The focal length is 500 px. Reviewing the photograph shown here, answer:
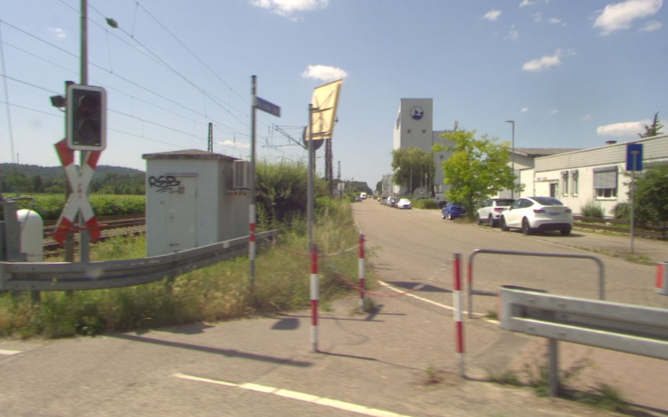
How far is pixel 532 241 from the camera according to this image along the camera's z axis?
19093 millimetres

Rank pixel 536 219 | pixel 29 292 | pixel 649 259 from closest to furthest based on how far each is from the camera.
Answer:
1. pixel 29 292
2. pixel 649 259
3. pixel 536 219

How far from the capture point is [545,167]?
39.9 metres

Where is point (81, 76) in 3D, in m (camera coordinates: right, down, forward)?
(-3.55, -1.79, 7.13)

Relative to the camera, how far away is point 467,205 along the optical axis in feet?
109

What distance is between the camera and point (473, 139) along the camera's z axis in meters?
33.8

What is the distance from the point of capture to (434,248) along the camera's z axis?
49.6 ft

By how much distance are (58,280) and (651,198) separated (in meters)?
19.1

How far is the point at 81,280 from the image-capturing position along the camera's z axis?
19.2ft

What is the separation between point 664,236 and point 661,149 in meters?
9.78

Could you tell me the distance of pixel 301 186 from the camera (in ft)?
51.5

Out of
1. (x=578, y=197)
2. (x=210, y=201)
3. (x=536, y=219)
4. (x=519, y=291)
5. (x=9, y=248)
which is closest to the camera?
(x=9, y=248)

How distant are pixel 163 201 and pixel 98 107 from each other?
515cm

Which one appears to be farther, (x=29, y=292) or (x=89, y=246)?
(x=89, y=246)

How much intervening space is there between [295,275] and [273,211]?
26.9ft

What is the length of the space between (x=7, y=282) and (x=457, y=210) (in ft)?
112

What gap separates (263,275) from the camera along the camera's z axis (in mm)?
6926

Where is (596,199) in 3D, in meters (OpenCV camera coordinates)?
(16.91, -0.57, 31.91)

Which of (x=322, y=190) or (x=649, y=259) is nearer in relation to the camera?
(x=649, y=259)

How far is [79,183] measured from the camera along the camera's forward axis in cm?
646

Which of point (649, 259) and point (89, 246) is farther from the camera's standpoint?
point (649, 259)

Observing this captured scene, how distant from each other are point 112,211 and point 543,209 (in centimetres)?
3349

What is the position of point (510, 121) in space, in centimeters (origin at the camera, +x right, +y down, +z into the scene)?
(1169, -552, 3285)
